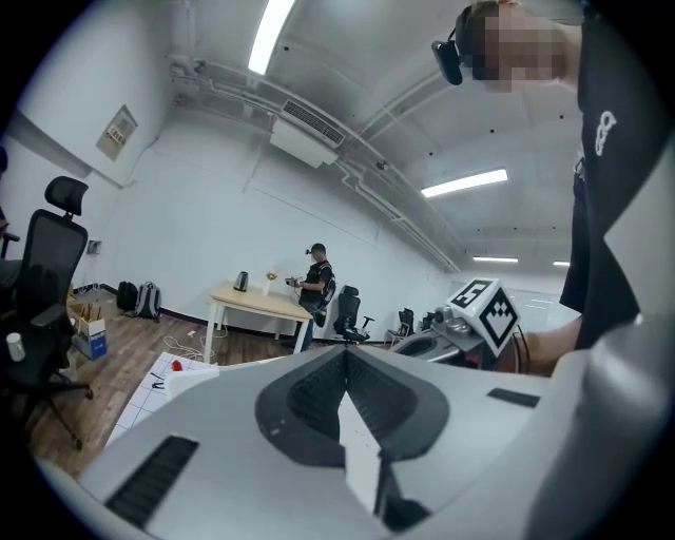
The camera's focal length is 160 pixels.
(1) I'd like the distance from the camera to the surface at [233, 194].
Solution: 6.3 ft
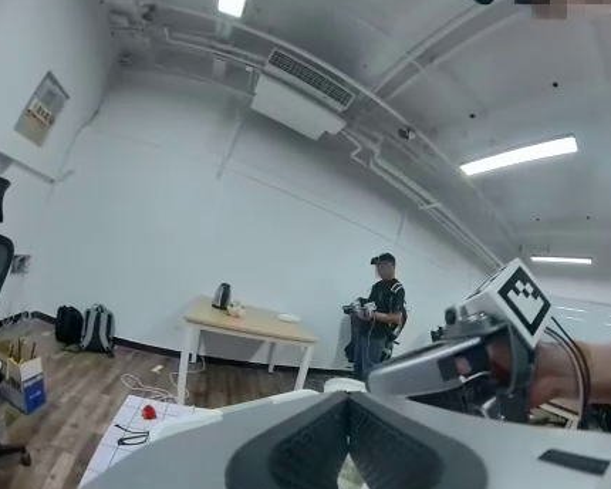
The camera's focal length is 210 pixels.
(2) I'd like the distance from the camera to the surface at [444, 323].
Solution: 11.5 ft
